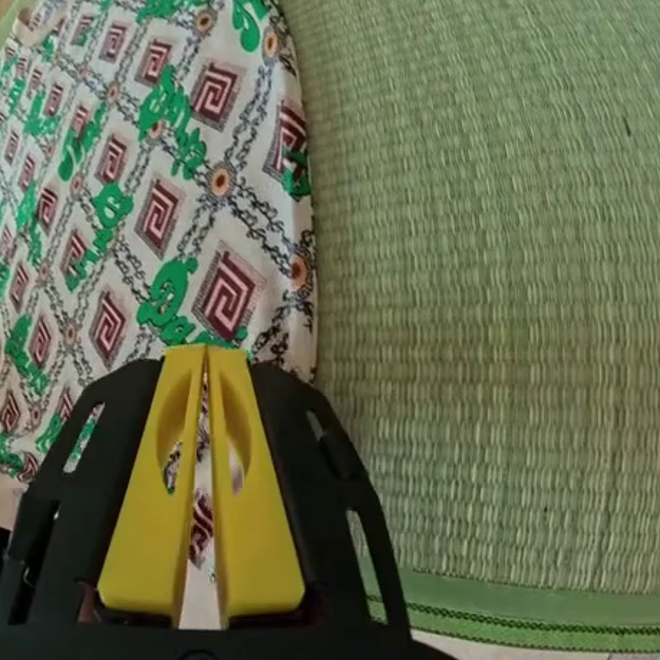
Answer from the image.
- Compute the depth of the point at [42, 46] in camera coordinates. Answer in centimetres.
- The point at [42, 46] sits about 40.1 cm away.
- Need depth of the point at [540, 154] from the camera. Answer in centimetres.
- The point at [540, 154] sits about 18.6 cm away.
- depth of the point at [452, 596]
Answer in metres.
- It's 0.180 m away.
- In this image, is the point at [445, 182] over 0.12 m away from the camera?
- Yes.
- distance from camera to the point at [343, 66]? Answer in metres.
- The camera is 0.228 m from the point at [343, 66].
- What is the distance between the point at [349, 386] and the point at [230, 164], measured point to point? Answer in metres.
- Looks like 0.159 m.
